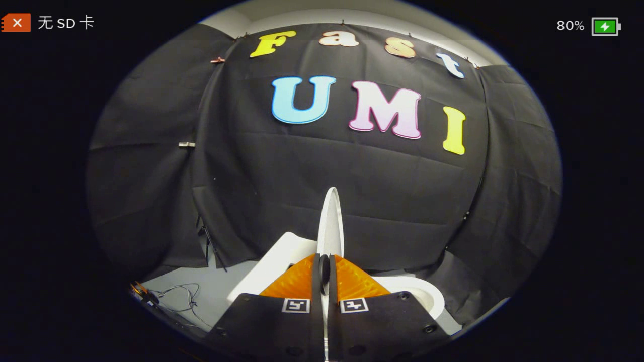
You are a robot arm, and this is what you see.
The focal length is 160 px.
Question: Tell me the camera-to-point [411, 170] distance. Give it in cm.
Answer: That's 74.2 cm.

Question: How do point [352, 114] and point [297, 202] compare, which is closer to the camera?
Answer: Point [352, 114] is nearer the lens.

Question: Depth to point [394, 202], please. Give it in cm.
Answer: The depth is 78.7 cm.

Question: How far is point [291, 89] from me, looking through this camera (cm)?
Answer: Looks like 69.0 cm.

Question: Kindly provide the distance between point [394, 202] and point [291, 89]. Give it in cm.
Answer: Approximately 85.2 cm.

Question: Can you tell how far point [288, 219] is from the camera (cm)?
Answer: 85.3 cm from the camera.

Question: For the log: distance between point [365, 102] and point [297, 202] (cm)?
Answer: Best guess: 67.0 cm.

